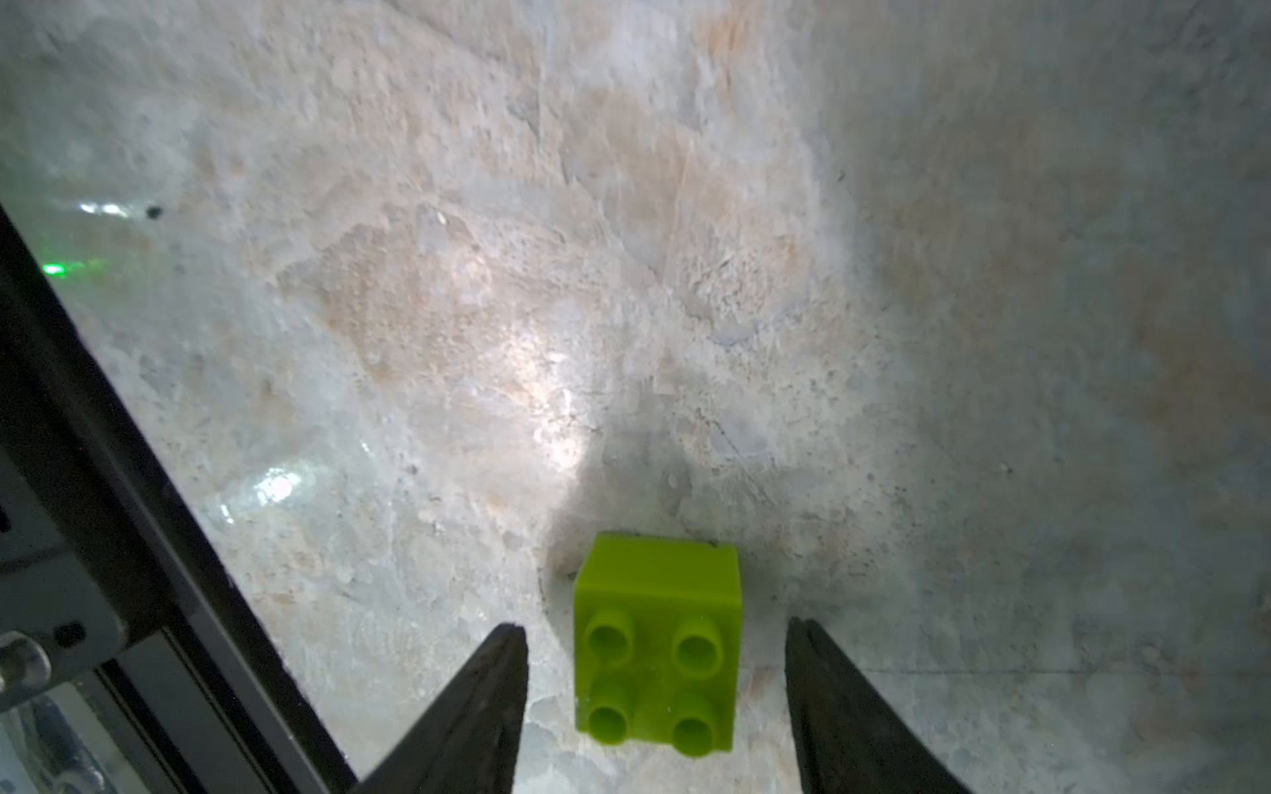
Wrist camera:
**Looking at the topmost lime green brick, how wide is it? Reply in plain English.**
0.031m, roughly.

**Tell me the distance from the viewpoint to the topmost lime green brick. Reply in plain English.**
Approximately 0.084m.

